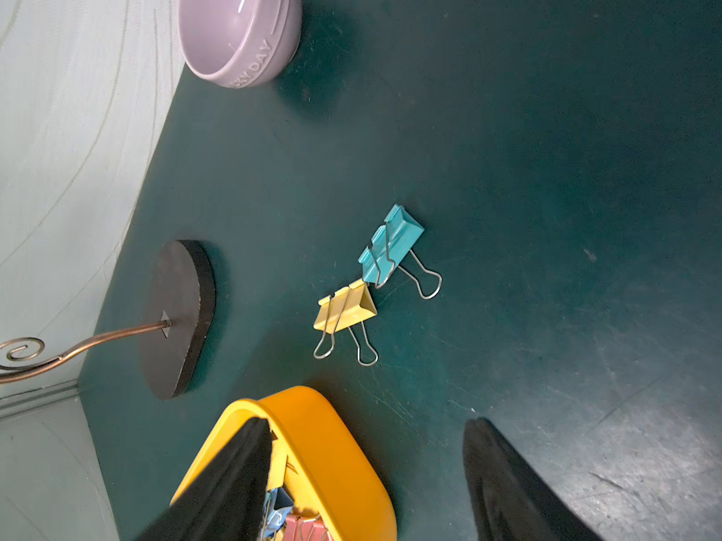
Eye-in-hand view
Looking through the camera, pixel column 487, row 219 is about nineteen centimetres away.
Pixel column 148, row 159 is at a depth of forty-five centimetres.
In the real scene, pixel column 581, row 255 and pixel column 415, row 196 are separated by ten centimetres, point to point.
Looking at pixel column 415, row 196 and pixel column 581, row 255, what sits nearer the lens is pixel column 581, row 255.
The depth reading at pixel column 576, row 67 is sixteen centimetres.
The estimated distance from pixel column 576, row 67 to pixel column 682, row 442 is eighteen centimetres.
